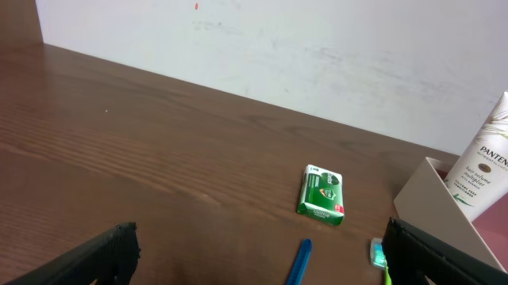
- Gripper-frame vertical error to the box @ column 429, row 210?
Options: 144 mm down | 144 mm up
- 144 mm down
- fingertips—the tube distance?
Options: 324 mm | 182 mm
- 324 mm
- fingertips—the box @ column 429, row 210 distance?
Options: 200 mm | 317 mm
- 317 mm
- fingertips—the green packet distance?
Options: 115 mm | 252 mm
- 252 mm
